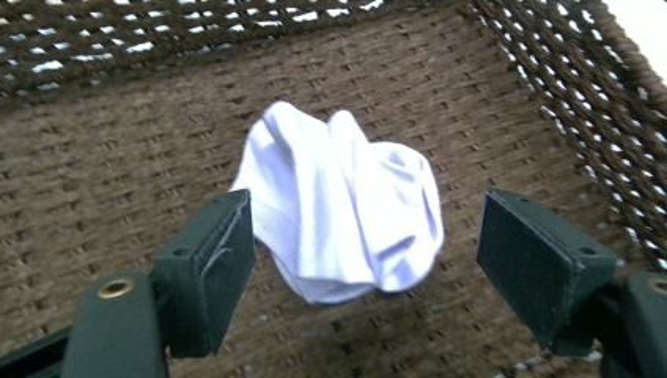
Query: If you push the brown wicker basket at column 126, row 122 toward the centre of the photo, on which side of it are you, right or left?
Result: left
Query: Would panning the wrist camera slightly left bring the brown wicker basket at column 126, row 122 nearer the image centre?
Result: yes
